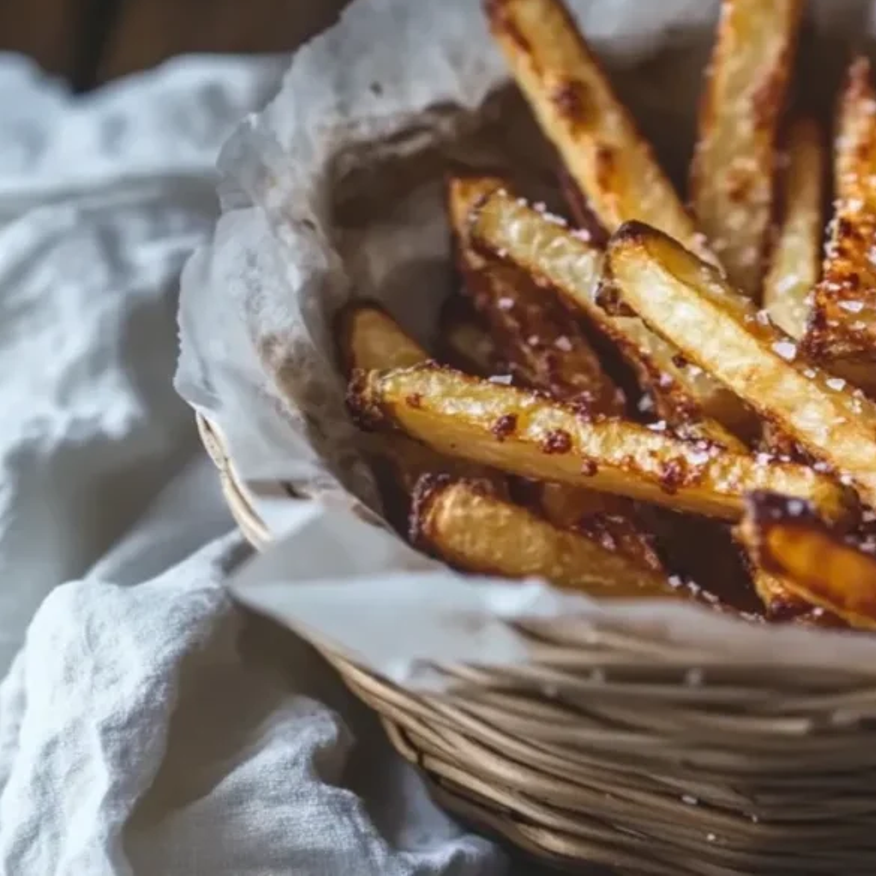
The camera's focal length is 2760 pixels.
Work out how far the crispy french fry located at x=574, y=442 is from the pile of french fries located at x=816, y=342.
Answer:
4.1 centimetres
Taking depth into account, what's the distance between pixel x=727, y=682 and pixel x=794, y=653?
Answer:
1.2 centimetres
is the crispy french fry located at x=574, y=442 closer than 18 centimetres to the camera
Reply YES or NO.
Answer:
NO
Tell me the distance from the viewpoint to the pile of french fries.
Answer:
43.7 centimetres
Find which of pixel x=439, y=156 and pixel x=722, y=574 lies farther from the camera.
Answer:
pixel x=439, y=156
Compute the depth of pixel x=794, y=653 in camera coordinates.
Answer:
38.1 centimetres
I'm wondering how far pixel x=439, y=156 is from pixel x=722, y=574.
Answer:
11.8 centimetres
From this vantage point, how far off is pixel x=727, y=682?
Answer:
38.6 centimetres
